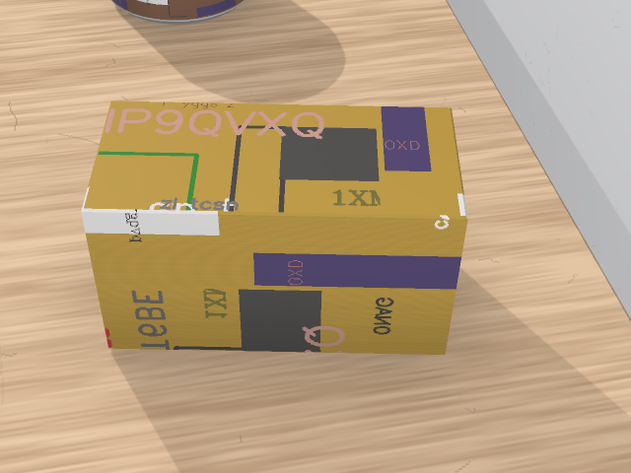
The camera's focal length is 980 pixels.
The distance from the camera to the box at [276, 227] is 0.327 metres.
The camera is separated from the surface at [324, 317] by 0.358 metres.
The distance between the lens and the surface at [262, 276] is 0.344 metres.
The distance from the camera to the surface at [564, 120] is 0.539 metres.
Relative to the camera, the surface at [166, 11] sits at a depth of 0.528 metres.
